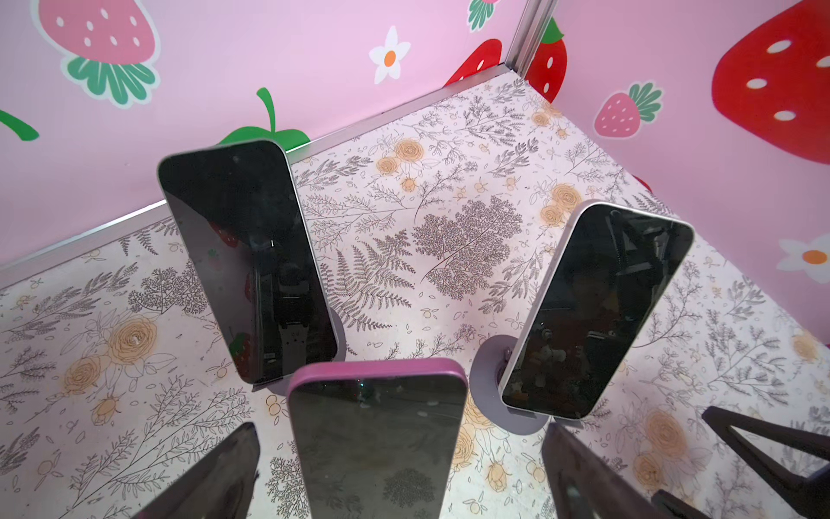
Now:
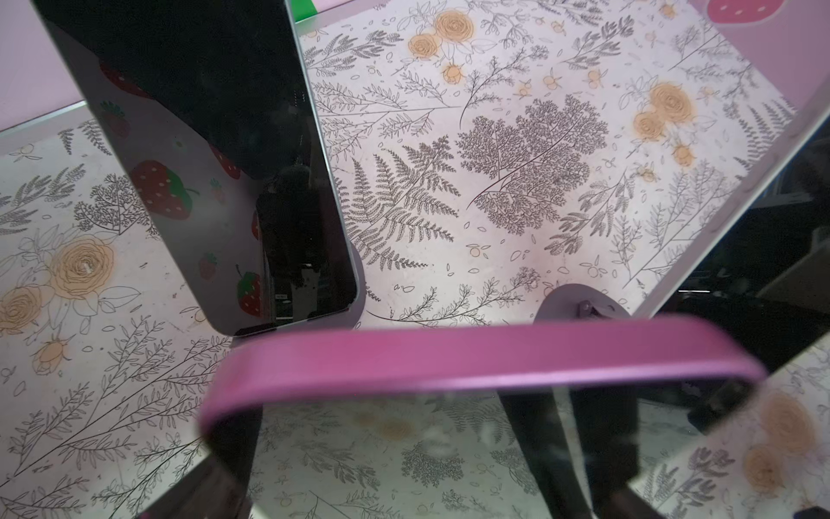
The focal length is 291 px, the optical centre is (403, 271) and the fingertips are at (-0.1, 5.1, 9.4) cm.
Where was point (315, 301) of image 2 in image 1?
[305, 356]
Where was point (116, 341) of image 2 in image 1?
[156, 395]
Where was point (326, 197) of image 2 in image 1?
[313, 278]
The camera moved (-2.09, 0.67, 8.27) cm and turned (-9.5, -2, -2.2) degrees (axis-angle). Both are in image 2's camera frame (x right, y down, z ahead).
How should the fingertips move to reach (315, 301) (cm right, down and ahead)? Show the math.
Same point in image 1: (305, 356)
Lens distortion: small
With the camera's turn undone = (305, 356) rotated by (9.5, 2, 2.2) degrees = (317, 302)
Disparity in x = 317 − 315 = 2 px, too small to triangulate
Depth ≈ 13.9 cm
Right of the camera = (x − centre x) × depth / focal length = (315 − 403) × 13.9 / 291 = -4.2 cm
Down from the camera = (y − centre y) × depth / focal length = (301 − 271) × 13.9 / 291 = 1.4 cm
Offset = (right, down, depth) − fingertips = (-4.2, 1.4, 13.9) − (-0.1, 5.1, 9.4) = (-4.1, -3.7, 4.5) cm
Between the fingers? no
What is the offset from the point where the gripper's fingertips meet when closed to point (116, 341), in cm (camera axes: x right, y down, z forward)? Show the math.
Same point in image 1: (156, 395)
Lens distortion: small
With the camera's turn undone = (156, 395) rotated by (9.5, 2, 2.2) degrees = (181, 330)
Disparity in x = 181 − 116 = 65 px
Pixels from centre = 181 − 403 = -222 px
Depth = (focal length × move right − pixels from centre × move ahead) / disparity = (291 × (-2.09) − (-222) × 8.27) / 65 = (-608.19 − (-1835.94)) / 65 = 1227.75 / 65 = 18.9 cm
Right of the camera ≈ -18.7 cm
Down from the camera ≈ 4.2 cm
Offset = (right, down, depth) − fingertips = (-18.7, 4.2, 18.9) − (-0.1, 5.1, 9.4) = (-18.6, -0.9, 9.5) cm
Between the fingers? no
